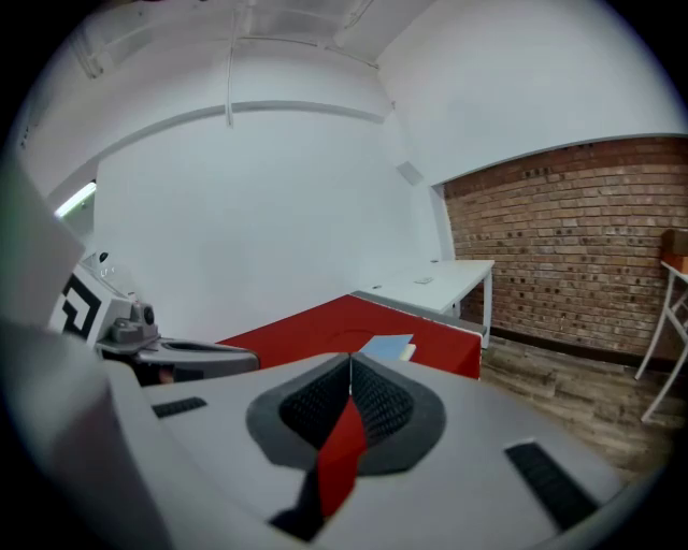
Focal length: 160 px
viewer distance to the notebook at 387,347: 43.6 centimetres
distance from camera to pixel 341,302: 94.1 centimetres
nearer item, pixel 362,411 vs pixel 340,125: pixel 362,411
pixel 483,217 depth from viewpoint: 107.1 centimetres
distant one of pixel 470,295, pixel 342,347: pixel 470,295
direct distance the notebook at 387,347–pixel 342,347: 15.9 centimetres
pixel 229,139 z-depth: 68.3 centimetres
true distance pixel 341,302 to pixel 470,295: 130.9 centimetres
